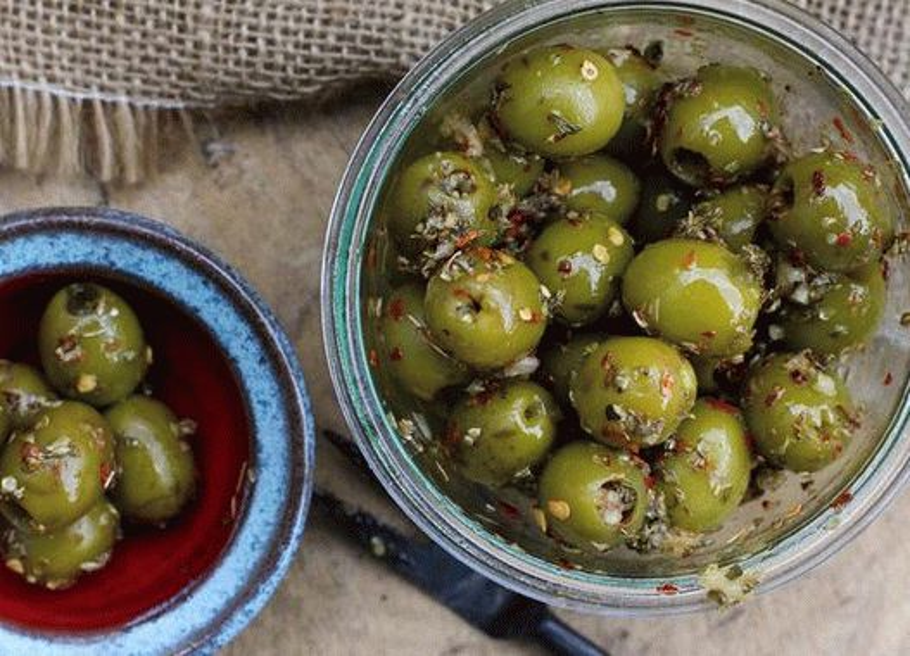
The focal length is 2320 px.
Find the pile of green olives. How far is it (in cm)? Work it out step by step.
Location: (631, 294)
Edges: (377, 237), (879, 320)
Span in pixels = √((879 − 377)² + (320 − 237)²) = 509 px
True span ≈ 9.0 cm
Distance = focal length × true span ÷ span in pixels = 2320 × 9.0 ÷ 509 = 41.0 cm
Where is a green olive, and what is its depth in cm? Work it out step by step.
Location: (695, 296)
Edges: (629, 266), (753, 323)
Span in pixels = √((753 − 629)² + (323 − 266)²) = 136 px
True span ≈ 2.4 cm
Distance = focal length × true span ÷ span in pixels = 2320 × 2.4 ÷ 136 = 40.9 cm
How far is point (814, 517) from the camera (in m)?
0.428
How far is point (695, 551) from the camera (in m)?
0.432
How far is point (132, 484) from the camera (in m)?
0.444
